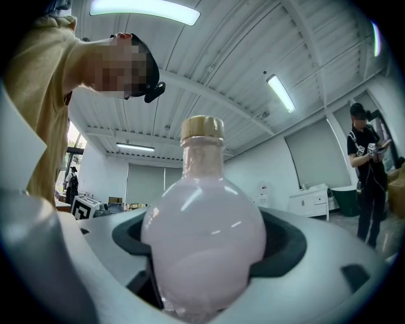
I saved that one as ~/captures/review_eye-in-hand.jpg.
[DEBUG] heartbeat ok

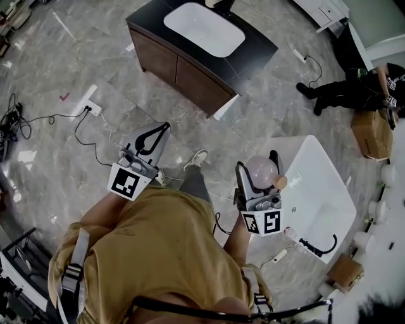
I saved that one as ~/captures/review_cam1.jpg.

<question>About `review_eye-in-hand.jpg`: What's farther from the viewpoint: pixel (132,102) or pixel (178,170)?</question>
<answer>pixel (178,170)</answer>
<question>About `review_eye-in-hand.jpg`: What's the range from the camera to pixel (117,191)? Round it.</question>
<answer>~3.0 m</answer>
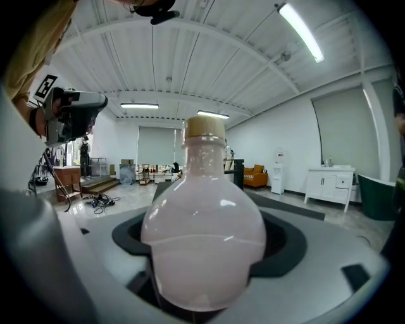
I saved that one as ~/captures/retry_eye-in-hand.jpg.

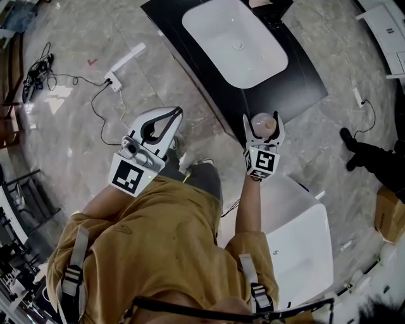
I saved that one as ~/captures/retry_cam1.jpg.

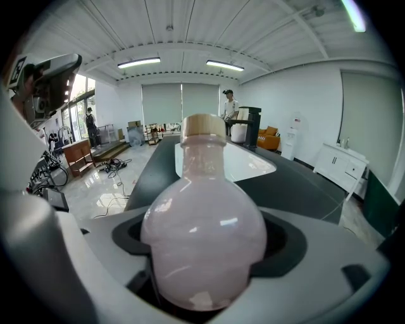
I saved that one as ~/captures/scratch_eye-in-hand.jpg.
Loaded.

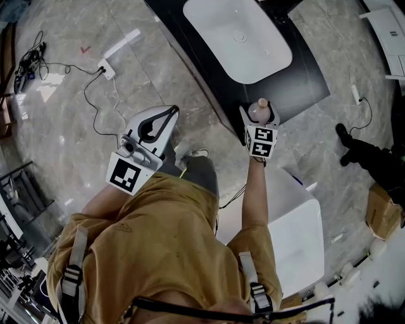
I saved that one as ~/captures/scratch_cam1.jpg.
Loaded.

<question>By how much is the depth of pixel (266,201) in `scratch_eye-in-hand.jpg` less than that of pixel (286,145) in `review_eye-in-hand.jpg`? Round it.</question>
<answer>2.2 m</answer>
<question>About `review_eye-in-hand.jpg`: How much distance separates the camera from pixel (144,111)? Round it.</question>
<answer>~1.7 m</answer>
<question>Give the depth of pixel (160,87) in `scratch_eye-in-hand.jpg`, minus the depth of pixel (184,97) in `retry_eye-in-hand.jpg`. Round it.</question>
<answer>0.8 m</answer>
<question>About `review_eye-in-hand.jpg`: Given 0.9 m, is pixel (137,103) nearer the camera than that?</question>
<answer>no</answer>
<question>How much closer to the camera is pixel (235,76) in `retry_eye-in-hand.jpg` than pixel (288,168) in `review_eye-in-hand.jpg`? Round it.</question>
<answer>0.6 m</answer>
